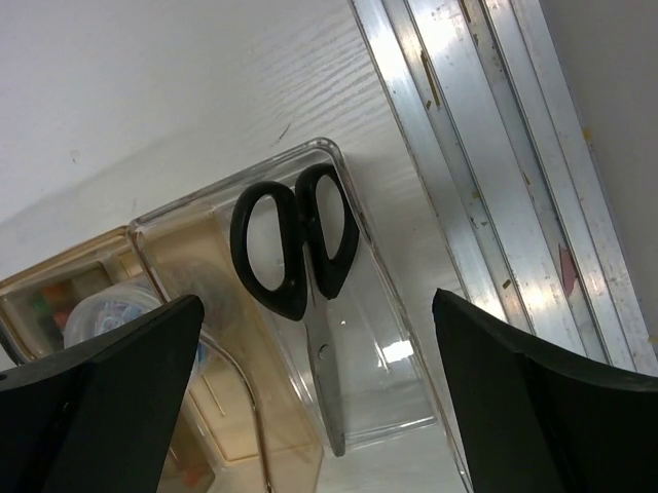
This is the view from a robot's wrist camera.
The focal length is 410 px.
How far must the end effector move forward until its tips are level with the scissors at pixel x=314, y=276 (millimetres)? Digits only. 33
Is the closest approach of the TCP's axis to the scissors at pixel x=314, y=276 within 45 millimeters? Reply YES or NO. YES.
